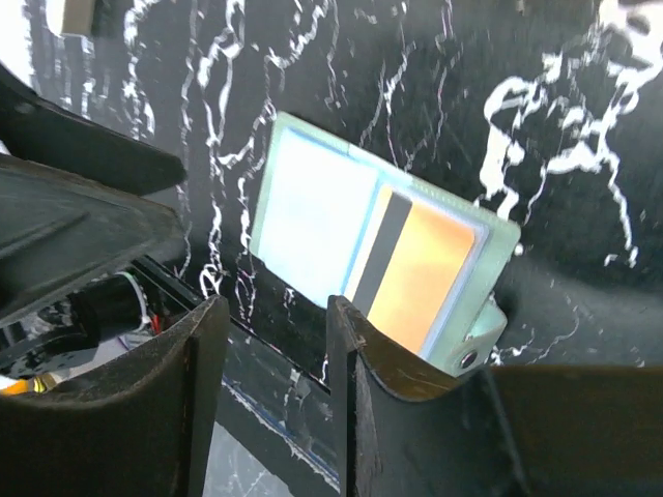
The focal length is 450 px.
Okay, the spot at pixel (52, 430) versus the spot at pixel (518, 54): which one's closer to the camera?
Answer: the spot at pixel (52, 430)
Find the depth of the spot at pixel (239, 304).
Answer: 35.7 cm
Distance from the spot at pixel (195, 373) to the spot at pixel (21, 286)?
Answer: 11.1 cm
